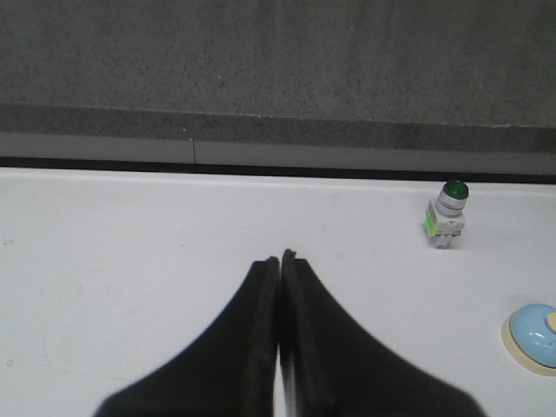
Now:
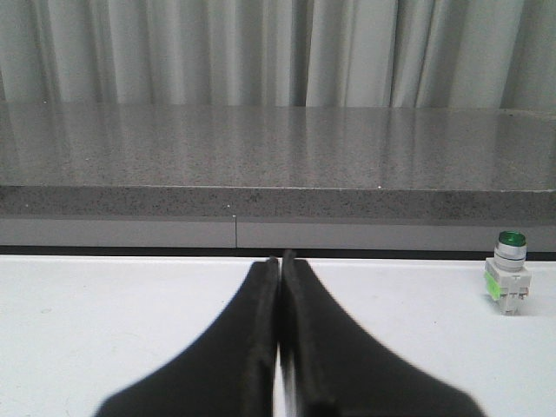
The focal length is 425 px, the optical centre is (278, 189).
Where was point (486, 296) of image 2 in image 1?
[423, 226]
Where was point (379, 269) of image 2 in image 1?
[332, 192]
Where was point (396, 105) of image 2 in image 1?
out of view
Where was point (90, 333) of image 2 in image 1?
[56, 268]
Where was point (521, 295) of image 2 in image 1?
[453, 235]
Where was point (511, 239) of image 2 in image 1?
[455, 192]
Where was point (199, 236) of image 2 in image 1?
[155, 154]
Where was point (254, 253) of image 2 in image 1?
[211, 170]
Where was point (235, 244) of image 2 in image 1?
[193, 161]
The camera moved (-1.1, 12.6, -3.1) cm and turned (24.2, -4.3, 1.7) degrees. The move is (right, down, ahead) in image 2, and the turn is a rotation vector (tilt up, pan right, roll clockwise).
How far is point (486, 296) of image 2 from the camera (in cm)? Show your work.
Same point in image 1: (423, 226)
Lens distortion: small
With the camera's turn undone = (423, 226) rotated by (-24.2, 4.3, -1.7) degrees = (488, 425)
Parallax in y = 425 − 296 = 129 px
Pixels from centre = 425 − 189 = 236 px
Depth = (focal length × move down − pixels from centre × move ahead) / parallax = (425 × 12.6 − 236 × (-3.1)) / 129 = (5355 − (-731.6)) / 129 = 6086.6 / 129 = 47.2 cm
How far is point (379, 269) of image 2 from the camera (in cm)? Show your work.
Same point in image 1: (332, 192)
Lens distortion: small
With the camera's turn undone = (332, 192) rotated by (-24.2, 4.3, -1.7) degrees = (375, 383)
Parallax in y = 383 − 269 = 114 px
Pixels from centre = 383 − 189 = 194 px
Depth = (focal length × move down − pixels from centre × move ahead) / parallax = (425 × 12.6 − 194 × (-3.1)) / 114 = (5355 − (-601.4)) / 114 = 5956.4 / 114 = 52.2 cm
